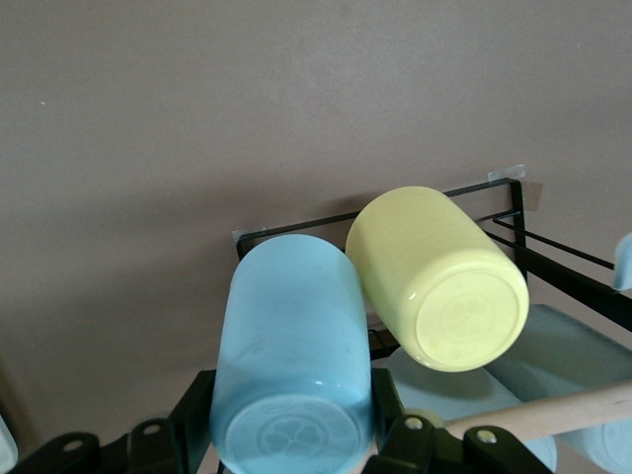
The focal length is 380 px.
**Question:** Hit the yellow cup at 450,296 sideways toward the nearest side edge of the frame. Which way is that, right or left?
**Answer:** right

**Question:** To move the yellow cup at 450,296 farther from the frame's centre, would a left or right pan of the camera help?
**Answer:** left

